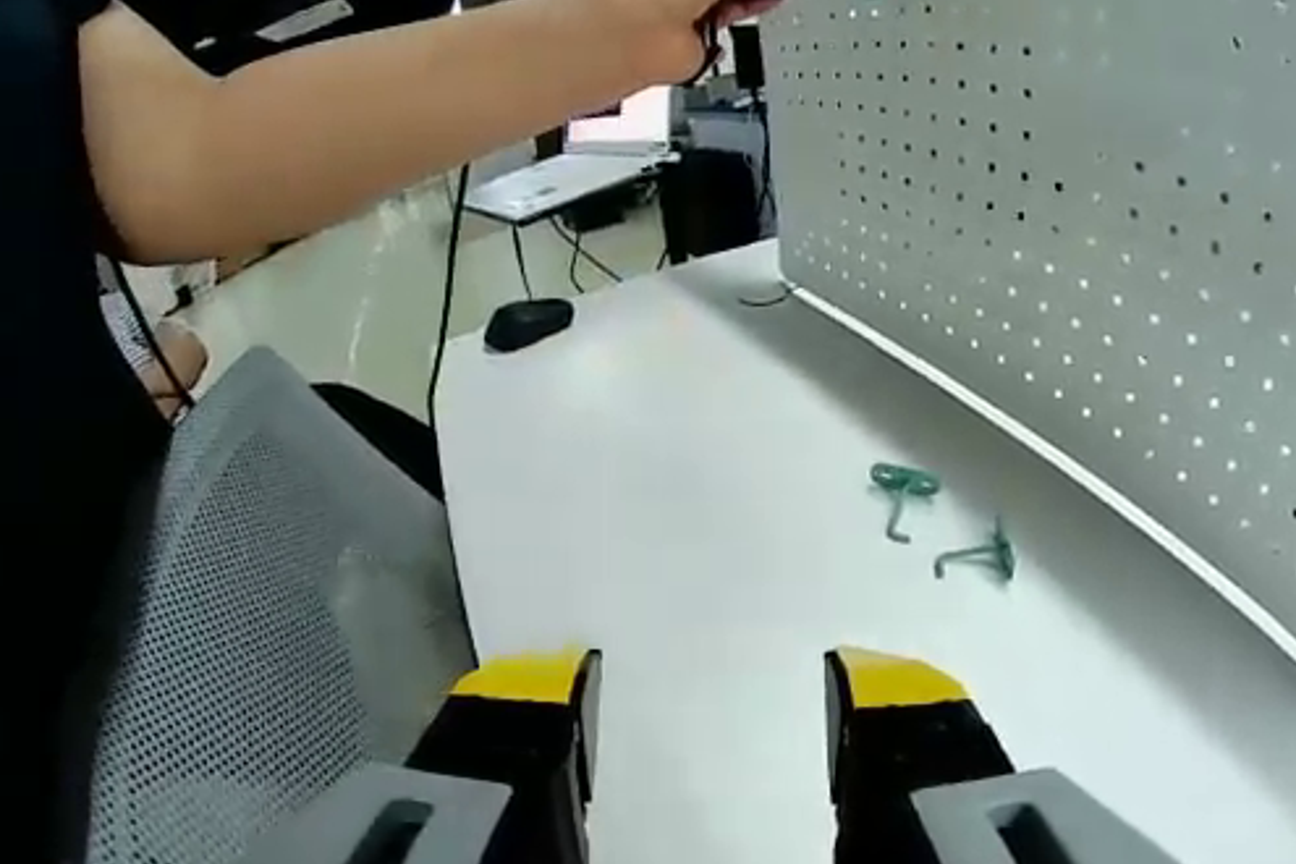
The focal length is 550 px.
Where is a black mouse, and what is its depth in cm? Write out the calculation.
Pixel: (519, 323)
Edges: (485, 336), (572, 307)
Apparent size = sqrt((572 - 485)^2 + (336 - 307)^2) = 92 px
Physical size ≈ 9.8 cm
Distance from the camera = focal length * physical size / apparent size = 550 * 9.8 / 92 = 58.6 cm
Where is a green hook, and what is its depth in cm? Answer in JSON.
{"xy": [996, 553], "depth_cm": 27.2}
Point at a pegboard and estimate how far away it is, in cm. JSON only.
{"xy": [1082, 179], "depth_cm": 23.6}
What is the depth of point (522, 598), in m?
0.291
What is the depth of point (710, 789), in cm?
19.1
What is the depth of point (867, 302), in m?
0.468
